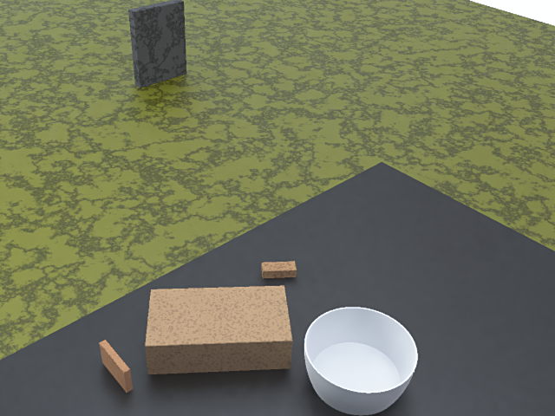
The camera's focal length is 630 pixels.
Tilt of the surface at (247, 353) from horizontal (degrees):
90
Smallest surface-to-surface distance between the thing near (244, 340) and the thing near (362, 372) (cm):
1.7
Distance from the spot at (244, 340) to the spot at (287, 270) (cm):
21.1
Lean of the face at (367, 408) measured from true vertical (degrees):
15
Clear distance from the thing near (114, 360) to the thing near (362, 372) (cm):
23.3
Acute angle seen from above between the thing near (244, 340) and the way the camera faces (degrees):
83
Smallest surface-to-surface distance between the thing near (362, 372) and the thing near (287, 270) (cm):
15.0
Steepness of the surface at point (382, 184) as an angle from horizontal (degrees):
0
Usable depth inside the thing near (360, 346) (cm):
6.0
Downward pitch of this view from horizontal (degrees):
35
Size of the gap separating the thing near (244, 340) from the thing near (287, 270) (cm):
8.1
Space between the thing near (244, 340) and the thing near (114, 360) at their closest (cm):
2.9
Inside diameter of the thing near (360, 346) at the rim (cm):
14.9
